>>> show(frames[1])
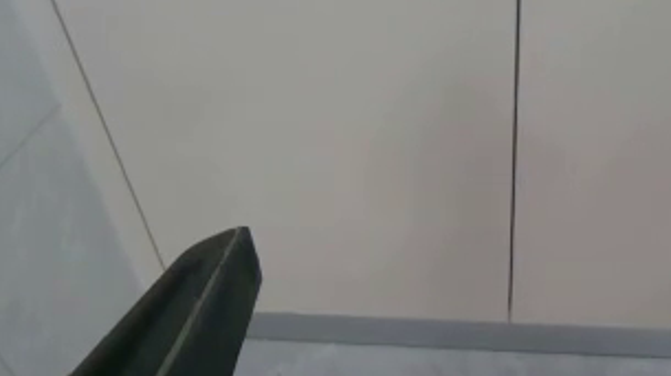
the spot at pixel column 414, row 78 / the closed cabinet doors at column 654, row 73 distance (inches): 9
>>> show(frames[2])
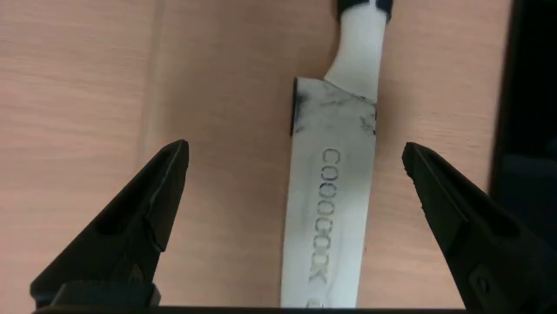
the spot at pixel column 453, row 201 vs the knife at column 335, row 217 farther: knife at column 335, row 217
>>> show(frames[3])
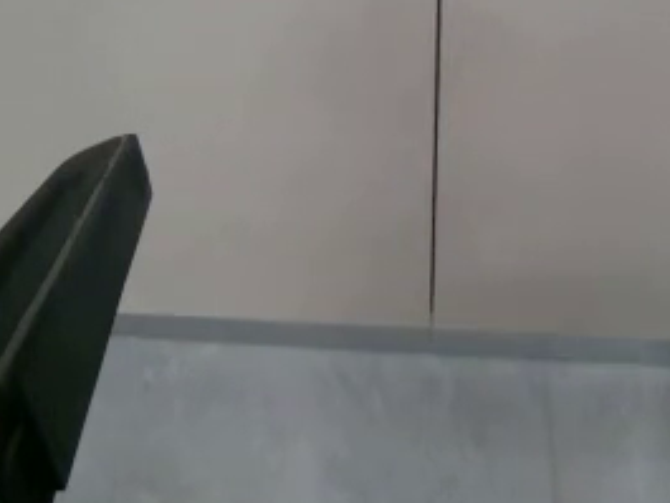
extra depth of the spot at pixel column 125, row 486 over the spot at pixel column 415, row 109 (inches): 9
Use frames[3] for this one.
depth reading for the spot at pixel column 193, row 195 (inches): 28
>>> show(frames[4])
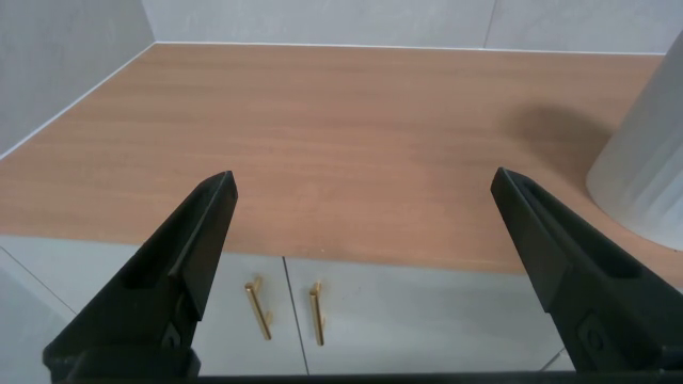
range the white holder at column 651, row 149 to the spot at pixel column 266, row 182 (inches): 17
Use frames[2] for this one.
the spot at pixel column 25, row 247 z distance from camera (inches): 6
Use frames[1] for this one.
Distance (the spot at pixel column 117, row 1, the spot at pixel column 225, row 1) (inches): 4
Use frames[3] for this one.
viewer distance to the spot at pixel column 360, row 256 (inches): 29
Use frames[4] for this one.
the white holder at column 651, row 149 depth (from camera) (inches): 14
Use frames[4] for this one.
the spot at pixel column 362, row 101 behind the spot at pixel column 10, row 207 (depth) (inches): 7
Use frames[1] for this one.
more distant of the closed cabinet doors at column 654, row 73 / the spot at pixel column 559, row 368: spot at pixel column 559, row 368
